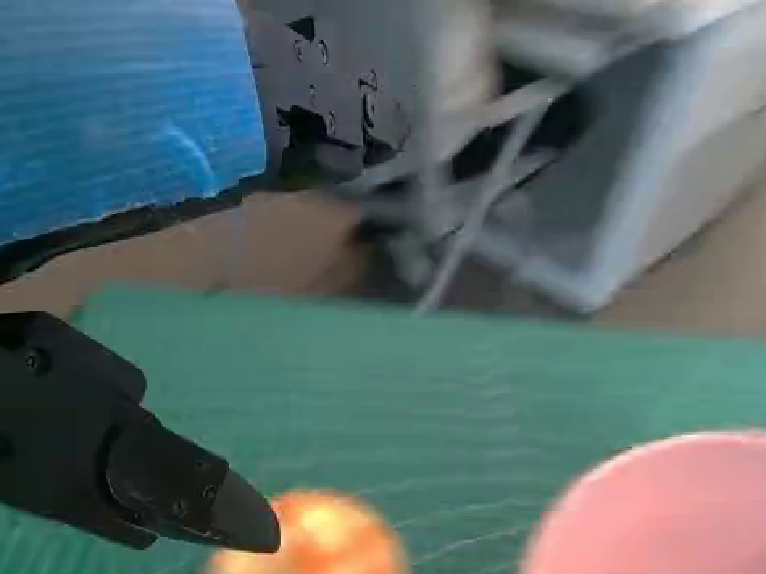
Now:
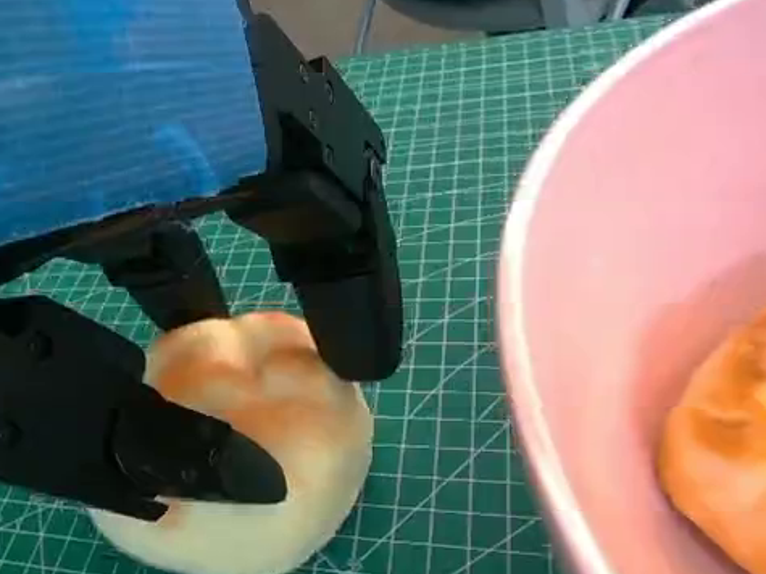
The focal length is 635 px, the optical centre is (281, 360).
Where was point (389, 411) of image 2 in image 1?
out of view
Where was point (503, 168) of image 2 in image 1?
[439, 430]
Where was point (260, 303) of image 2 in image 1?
hidden
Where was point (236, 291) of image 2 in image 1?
hidden
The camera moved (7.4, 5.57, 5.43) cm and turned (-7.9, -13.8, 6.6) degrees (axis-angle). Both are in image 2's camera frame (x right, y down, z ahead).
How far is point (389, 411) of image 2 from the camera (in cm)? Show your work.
Same point in image 1: out of view, so can't triangulate
Depth by eye: about 19.6 cm
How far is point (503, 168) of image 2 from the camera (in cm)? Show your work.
Same point in image 1: (439, 430)
Lens distortion: small
With the camera's turn undone = (439, 430) rotated by (7.9, 13.8, -6.6) degrees = (617, 315)
Disparity in y = 315 - 168 = 147 px
Pixels from centre = 315 - 360 = -45 px
Depth = (focal length * move down - pixels from centre * move ahead) / disparity = (635 * 5.57 - (-45) * 5.43) / 147 = (3536.95 - (-244.35)) / 147 = 3781.3 / 147 = 25.7 cm
